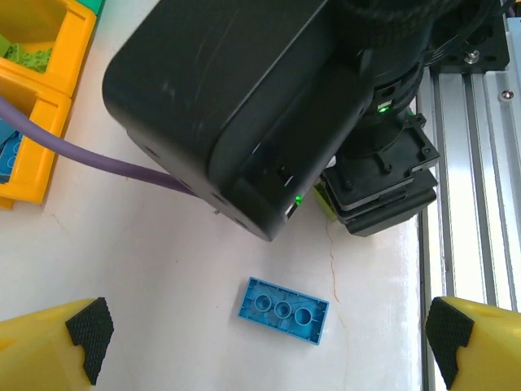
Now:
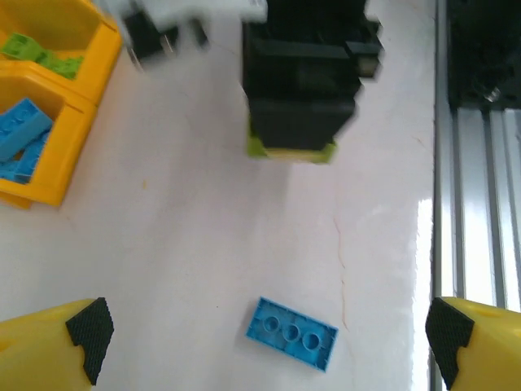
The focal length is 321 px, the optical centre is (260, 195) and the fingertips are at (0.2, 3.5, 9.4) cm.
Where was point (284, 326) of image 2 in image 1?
[276, 304]
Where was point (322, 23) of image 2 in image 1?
out of view
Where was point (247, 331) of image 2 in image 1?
[239, 311]
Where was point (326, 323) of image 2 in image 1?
[316, 298]
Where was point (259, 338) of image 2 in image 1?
[252, 317]
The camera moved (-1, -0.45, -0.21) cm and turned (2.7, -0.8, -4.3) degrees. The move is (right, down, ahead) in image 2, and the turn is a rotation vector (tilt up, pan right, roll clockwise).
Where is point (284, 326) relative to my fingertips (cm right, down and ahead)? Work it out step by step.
In image 1: (276, 304)
Lens distortion: small, but the point shifts too little to triangulate reliably
Estimated depth ≈ 24.0 cm
Right of the camera = (x − centre x) × depth / focal length = (284 − 260) × 24.0 / 321 = 1.8 cm
Down from the camera = (y − centre y) × depth / focal length = (326 − 195) × 24.0 / 321 = 9.8 cm
Offset = (right, down, depth) − fingertips = (1.8, 9.8, 24.0) − (0.2, 3.5, 9.4) = (1.6, 6.3, 14.6) cm
Is that point where the fingertips would close? no
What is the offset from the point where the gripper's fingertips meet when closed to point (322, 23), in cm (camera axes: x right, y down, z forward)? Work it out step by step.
In image 1: out of view, so can't triangulate
Estimated depth ≈ 14.6 cm
Right of the camera = (x − centre x) × depth / focal length = (322 − 260) × 14.6 / 321 = 2.8 cm
Down from the camera = (y − centre y) × depth / focal length = (23 − 195) × 14.6 / 321 = -7.8 cm
Offset = (right, down, depth) − fingertips = (2.8, -7.8, 14.6) − (0.2, 3.5, 9.4) = (2.6, -11.3, 5.2) cm
Is that point where the fingertips would close? no
